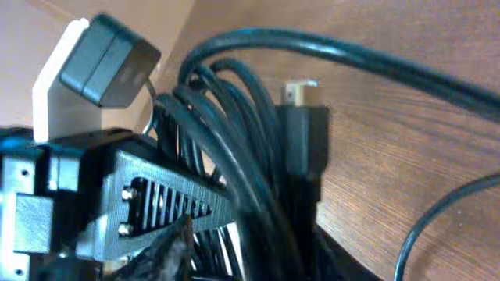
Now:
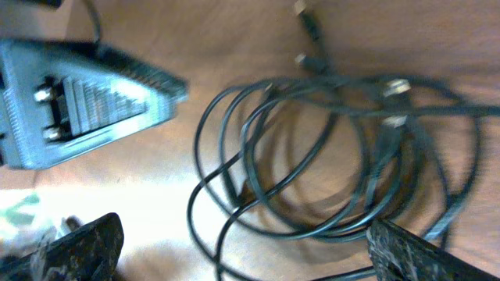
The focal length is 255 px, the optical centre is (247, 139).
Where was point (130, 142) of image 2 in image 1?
hidden
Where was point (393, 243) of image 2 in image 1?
on the gripper
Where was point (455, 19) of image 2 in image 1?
out of view
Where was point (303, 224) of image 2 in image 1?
out of view
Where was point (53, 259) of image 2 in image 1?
on the gripper
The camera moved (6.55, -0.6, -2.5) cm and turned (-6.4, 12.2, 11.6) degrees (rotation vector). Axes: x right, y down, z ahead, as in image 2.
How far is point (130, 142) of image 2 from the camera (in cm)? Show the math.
Match in image 1: hidden, so can't triangulate
Depth by eye ≈ 41.9 cm
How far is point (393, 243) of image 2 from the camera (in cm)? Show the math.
Match in image 1: it moves with the camera, so can't triangulate
Depth by eye ≈ 8.0 cm
